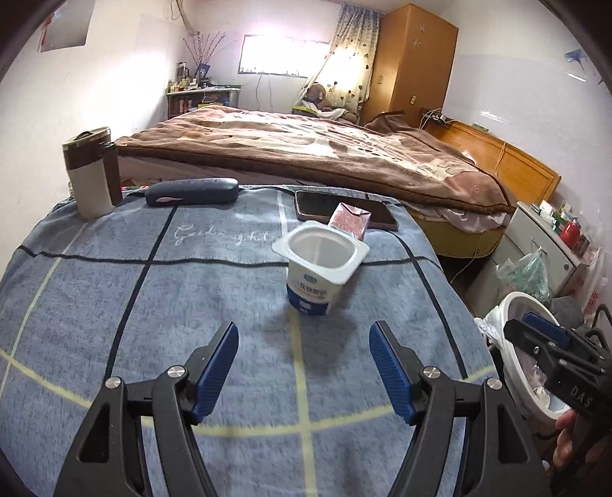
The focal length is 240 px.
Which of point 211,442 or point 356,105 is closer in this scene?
point 211,442

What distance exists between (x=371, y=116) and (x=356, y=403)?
2578 mm

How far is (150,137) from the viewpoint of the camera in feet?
2.110

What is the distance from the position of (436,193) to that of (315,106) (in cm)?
200.3

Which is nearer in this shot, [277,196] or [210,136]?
[277,196]

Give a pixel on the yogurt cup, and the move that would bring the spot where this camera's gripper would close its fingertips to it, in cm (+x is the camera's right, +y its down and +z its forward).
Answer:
[320,268], offset (1.3, -3.2, 3.5)

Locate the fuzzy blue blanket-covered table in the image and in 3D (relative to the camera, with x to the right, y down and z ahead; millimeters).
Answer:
(153, 306), at (-133, 37, 178)

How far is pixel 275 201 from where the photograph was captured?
336 mm

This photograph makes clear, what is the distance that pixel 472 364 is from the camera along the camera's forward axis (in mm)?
172

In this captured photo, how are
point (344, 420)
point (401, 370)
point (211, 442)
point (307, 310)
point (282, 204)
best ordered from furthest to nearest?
point (282, 204), point (307, 310), point (344, 420), point (211, 442), point (401, 370)

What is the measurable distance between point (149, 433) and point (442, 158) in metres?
1.518

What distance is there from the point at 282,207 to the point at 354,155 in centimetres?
70.2

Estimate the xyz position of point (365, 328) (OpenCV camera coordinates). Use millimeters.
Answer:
(55, 56, 198)

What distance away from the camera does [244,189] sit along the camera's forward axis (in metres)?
0.343

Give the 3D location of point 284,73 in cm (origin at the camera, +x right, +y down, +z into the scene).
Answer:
(-20.7, -210.1, 196.5)

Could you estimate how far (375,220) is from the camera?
337mm

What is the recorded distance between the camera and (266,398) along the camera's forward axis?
0.468ft

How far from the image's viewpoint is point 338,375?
163 mm

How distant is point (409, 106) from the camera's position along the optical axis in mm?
1614
